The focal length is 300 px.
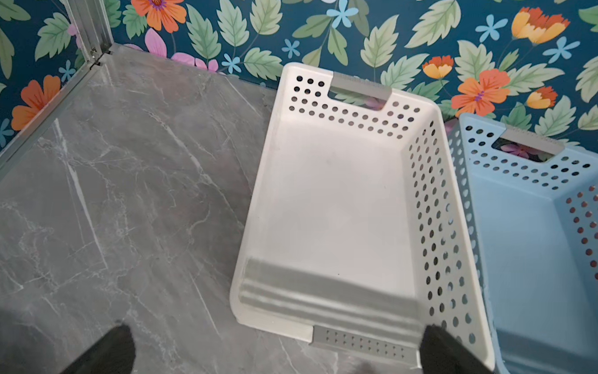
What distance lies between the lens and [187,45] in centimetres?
45.8

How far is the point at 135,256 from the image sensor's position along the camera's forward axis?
0.971 ft

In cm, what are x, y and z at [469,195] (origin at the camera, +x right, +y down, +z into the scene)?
(18.3, 0.8, 33.3)

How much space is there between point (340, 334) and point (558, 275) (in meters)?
0.34

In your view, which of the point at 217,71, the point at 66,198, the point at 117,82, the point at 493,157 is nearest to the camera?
the point at 66,198

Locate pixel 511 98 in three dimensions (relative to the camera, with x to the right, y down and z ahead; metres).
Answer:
(0.314, -0.124, 0.456)

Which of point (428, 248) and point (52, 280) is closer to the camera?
point (52, 280)

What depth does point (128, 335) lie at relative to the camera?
8.8 centimetres

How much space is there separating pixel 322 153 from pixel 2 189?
1.201 ft

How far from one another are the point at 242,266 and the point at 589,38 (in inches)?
19.29

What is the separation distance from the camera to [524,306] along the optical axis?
0.37m

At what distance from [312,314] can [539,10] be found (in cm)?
42.7

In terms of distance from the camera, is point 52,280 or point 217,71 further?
point 217,71

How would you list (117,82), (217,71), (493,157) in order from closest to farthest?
(117,82)
(493,157)
(217,71)

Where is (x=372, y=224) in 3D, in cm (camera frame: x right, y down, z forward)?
(8.8, 4.2, 37.5)

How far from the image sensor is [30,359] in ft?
0.78

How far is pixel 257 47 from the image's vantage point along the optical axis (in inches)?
17.56

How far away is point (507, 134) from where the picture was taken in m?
0.41

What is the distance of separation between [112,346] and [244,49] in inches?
17.44

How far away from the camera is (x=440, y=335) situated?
0.10 m

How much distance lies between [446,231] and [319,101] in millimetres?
217

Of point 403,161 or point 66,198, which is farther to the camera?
point 403,161

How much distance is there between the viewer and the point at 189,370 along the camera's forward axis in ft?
0.85
